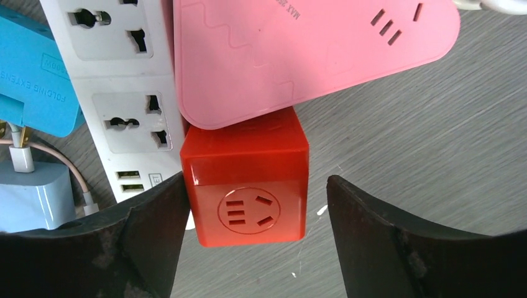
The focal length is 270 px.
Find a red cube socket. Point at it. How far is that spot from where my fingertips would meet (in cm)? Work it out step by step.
Where the fingertips would meet: pixel (259, 180), depth ≈ 14.9 cm
Red cube socket: pixel (246, 158), depth ≈ 11.7 cm
Ahead = object depth − fingertip depth = 11.7 − 14.9 = -3.2 cm
Right of the fingertips ≈ -0.5 cm
Down from the fingertips ≈ -1.3 cm
Distance = √(ahead² + right² + down²) = √((-3.2)² + (-0.5)² + (-1.3)²) = 3.5 cm
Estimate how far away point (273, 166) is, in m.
0.119
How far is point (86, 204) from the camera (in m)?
0.189
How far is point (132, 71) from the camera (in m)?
0.126
